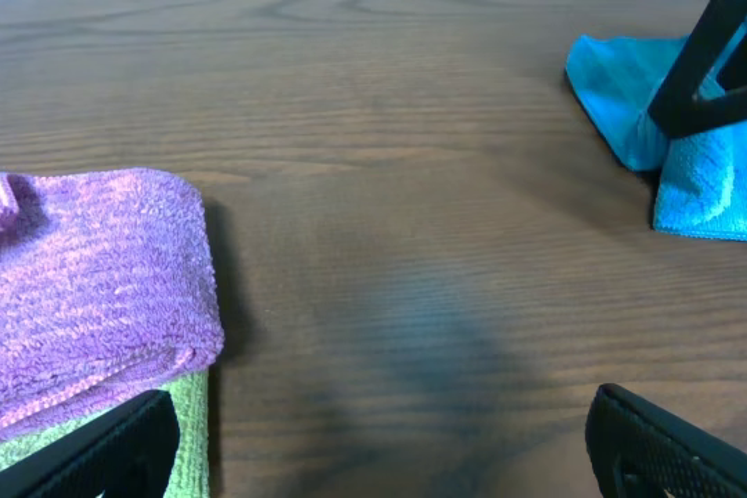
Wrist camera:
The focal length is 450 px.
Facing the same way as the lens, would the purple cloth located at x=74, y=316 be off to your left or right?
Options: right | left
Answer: left
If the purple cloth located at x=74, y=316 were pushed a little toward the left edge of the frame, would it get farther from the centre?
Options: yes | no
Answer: yes
